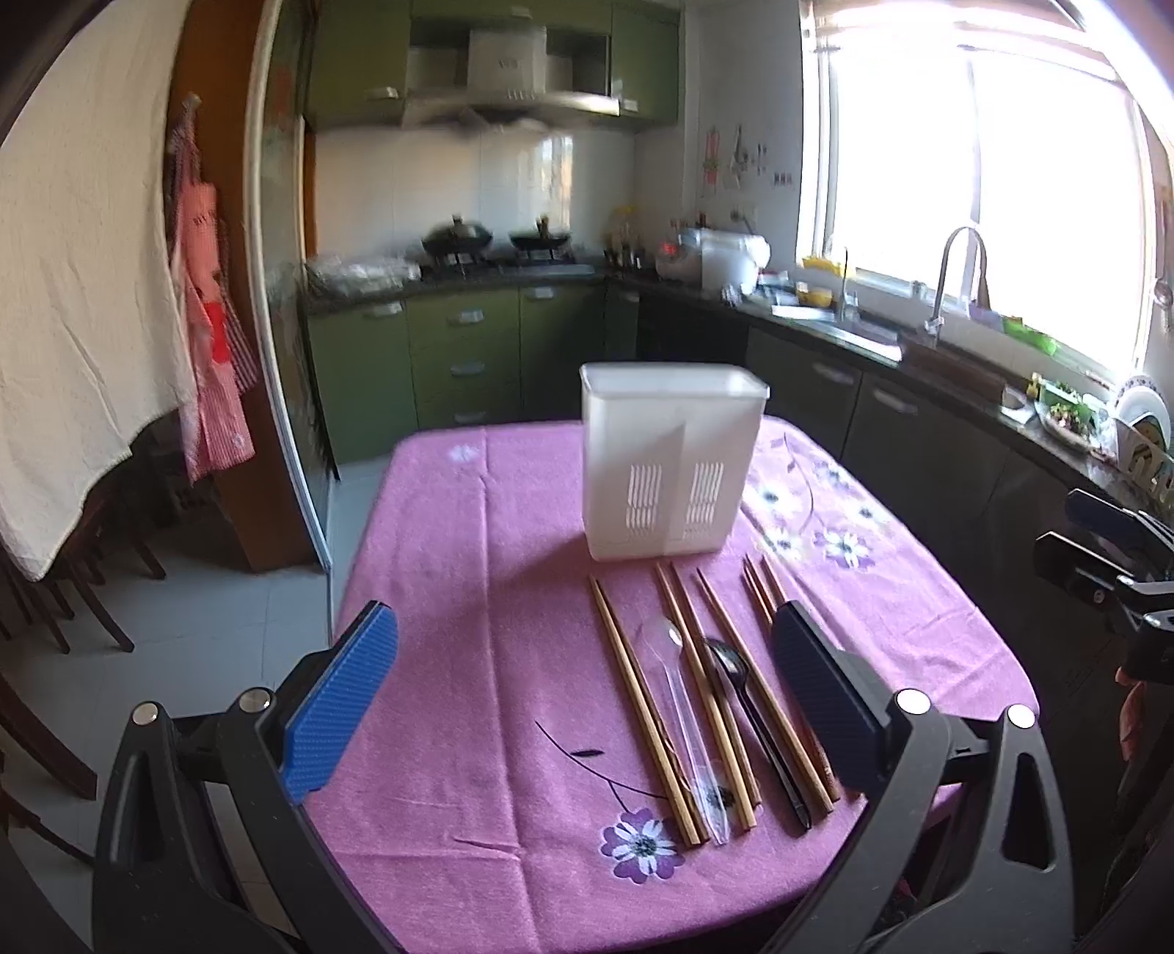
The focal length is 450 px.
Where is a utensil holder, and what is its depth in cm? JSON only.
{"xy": [672, 470], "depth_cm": 35.1}
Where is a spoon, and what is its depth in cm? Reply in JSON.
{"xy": [678, 704], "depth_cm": 27.2}
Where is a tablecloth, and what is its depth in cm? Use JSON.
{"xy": [469, 587], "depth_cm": 36.4}
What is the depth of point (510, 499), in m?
0.48
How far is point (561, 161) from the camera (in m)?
1.97
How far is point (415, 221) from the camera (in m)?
1.81
